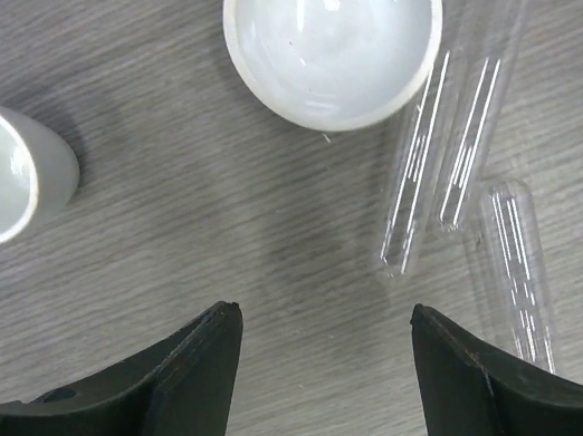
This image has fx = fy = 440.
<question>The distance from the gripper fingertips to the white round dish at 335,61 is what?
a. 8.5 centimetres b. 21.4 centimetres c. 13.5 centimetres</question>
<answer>a. 8.5 centimetres</answer>
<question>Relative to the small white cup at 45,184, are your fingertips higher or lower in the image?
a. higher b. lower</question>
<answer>b. lower</answer>
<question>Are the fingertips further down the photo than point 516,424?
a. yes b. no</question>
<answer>b. no</answer>
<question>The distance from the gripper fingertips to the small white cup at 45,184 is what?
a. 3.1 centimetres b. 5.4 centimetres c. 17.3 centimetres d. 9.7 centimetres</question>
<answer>d. 9.7 centimetres</answer>
